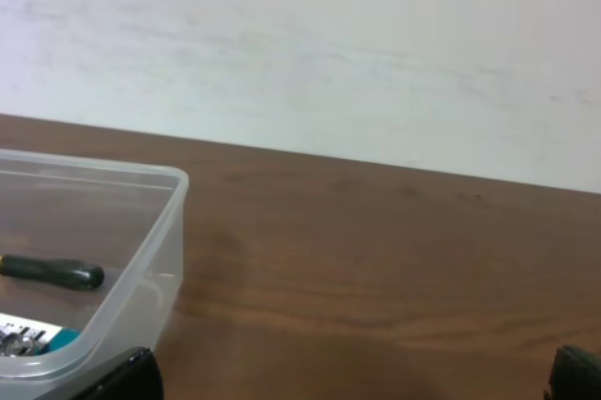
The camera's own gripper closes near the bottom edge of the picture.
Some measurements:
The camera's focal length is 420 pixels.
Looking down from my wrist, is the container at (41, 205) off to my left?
yes
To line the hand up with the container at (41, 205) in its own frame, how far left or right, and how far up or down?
left 24.0 cm, down 4.6 cm
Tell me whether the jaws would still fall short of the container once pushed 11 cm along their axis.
yes
